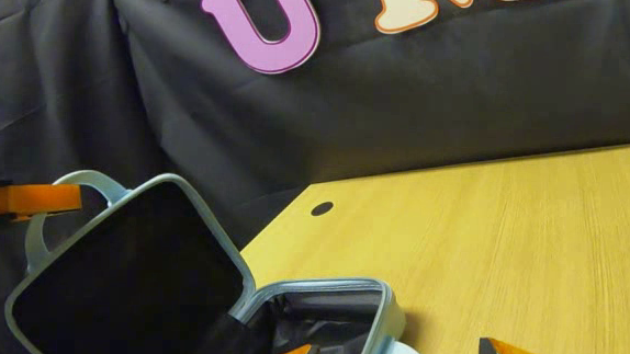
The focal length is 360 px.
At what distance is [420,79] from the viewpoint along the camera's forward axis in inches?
25.21

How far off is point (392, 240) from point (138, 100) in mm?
921

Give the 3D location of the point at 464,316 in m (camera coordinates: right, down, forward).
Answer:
(0.171, 0.188, 0.357)

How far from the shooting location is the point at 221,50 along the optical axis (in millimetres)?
812

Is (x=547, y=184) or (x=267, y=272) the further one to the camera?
(x=267, y=272)

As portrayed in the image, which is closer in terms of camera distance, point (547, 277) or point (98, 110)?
point (547, 277)

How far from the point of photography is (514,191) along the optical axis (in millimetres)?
542

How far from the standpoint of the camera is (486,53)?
55.4cm

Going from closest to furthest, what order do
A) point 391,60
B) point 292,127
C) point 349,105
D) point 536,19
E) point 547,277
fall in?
point 547,277 → point 536,19 → point 391,60 → point 349,105 → point 292,127

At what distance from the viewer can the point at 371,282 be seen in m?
0.38

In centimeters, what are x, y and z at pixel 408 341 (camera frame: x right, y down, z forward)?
(10.3, 22.1, 36.1)

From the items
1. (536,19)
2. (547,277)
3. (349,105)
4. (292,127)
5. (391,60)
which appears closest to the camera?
(547,277)

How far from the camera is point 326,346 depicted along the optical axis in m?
0.41

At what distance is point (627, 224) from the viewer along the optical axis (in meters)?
0.33

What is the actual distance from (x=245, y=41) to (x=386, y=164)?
1.552ft

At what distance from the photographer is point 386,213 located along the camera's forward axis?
669mm

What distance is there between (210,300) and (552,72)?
701 millimetres

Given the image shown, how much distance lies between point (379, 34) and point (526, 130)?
36.3 cm

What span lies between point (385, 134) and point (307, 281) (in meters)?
0.43

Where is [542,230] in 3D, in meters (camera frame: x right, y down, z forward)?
(0.322, 0.085, 0.419)

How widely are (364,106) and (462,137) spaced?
0.715ft

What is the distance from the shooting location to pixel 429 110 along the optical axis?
2.188ft

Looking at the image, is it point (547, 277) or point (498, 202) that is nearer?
point (547, 277)
